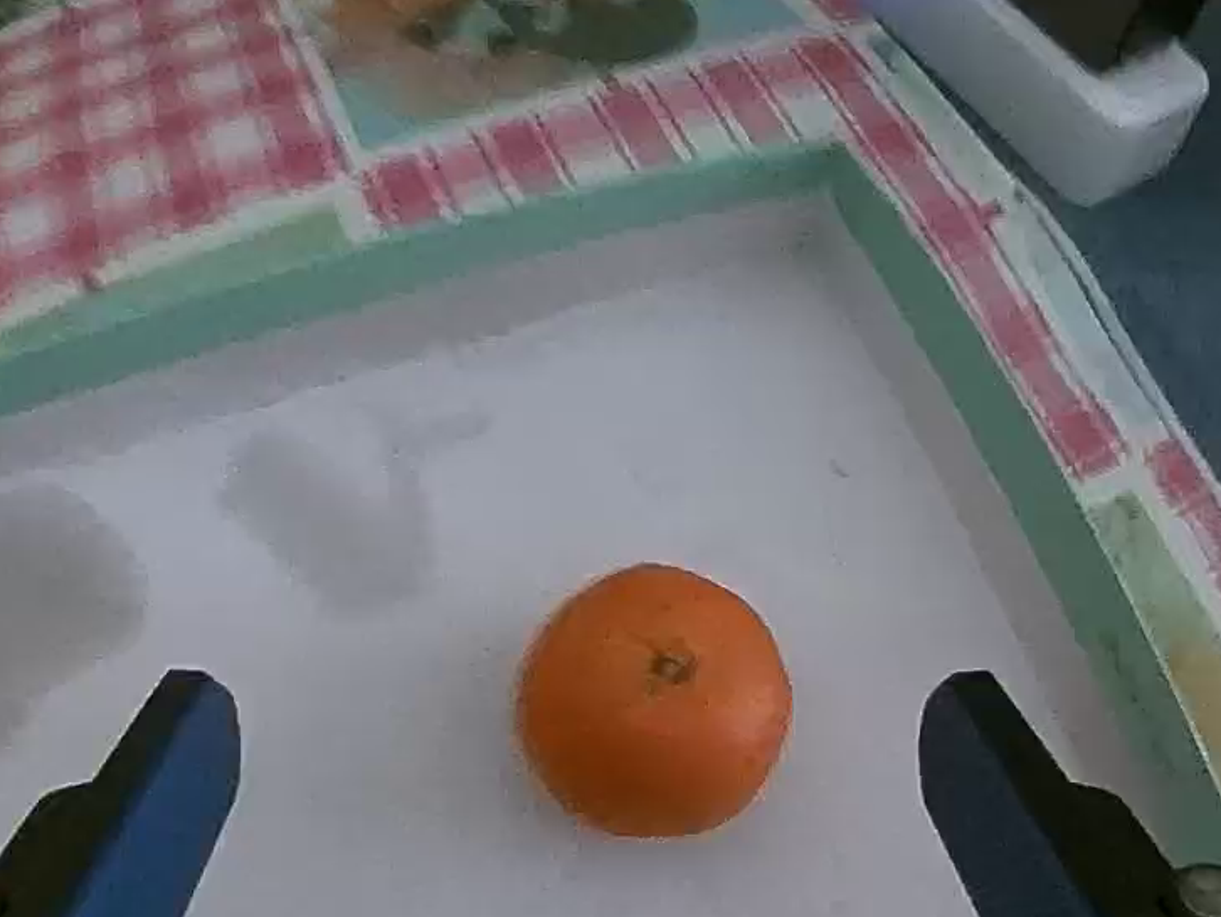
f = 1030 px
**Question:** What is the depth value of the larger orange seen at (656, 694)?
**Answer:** About 0.13 m.

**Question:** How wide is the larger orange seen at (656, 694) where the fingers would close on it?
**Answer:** Something like 0.04 m.

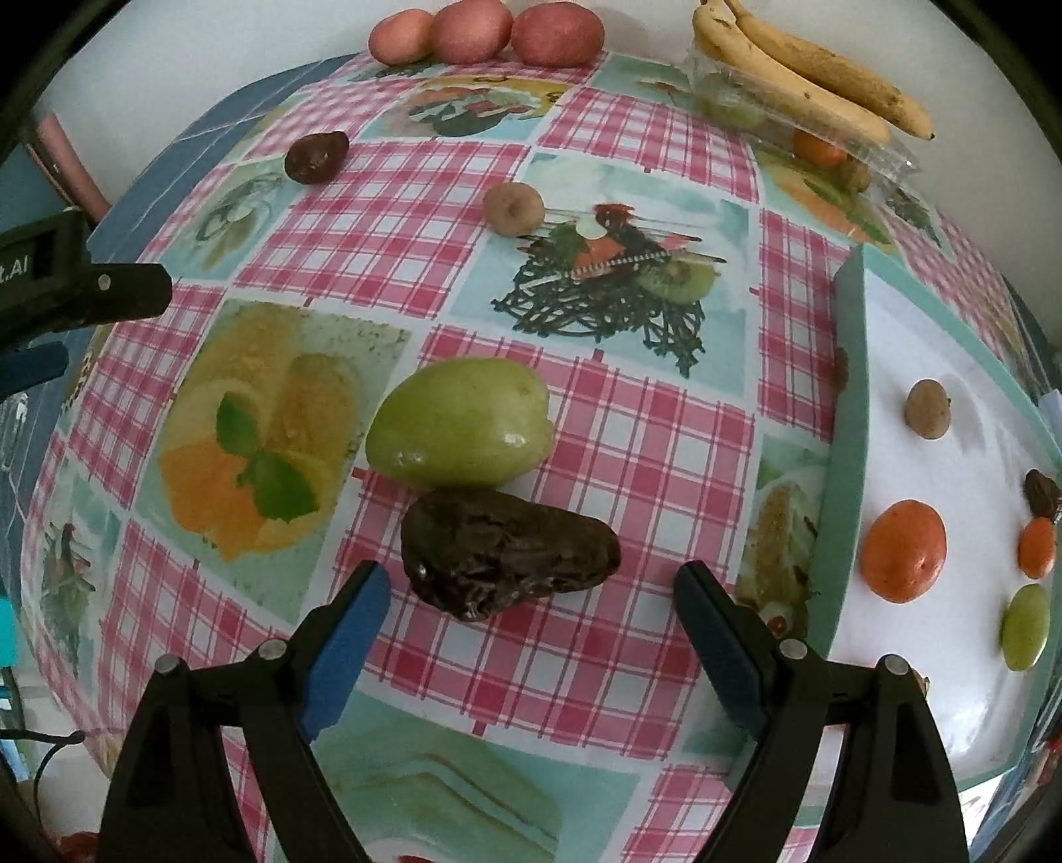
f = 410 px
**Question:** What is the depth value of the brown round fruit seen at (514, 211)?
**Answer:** About 0.14 m.

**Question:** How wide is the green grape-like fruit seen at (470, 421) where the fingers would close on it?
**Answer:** Something like 0.03 m.

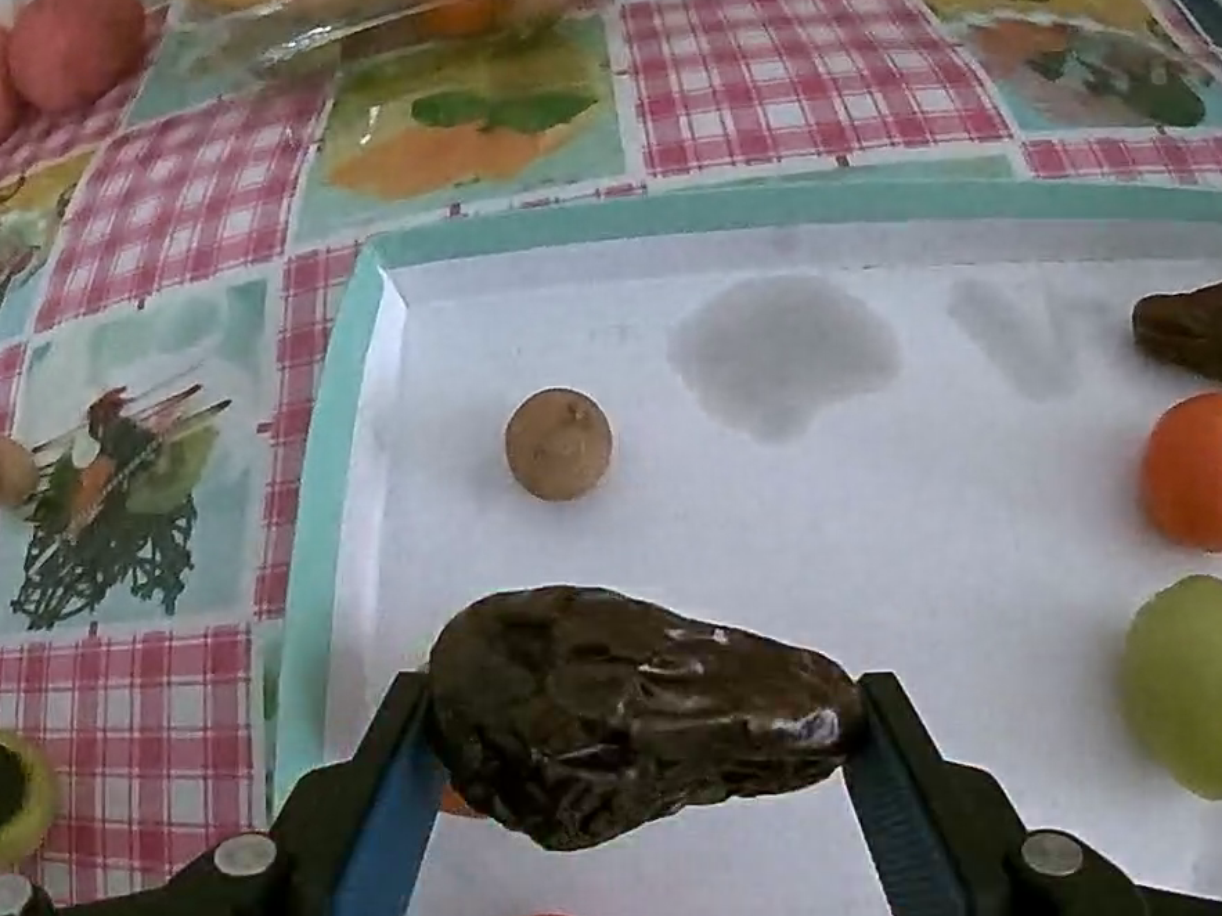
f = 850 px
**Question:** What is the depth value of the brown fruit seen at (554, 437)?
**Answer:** About 0.19 m.

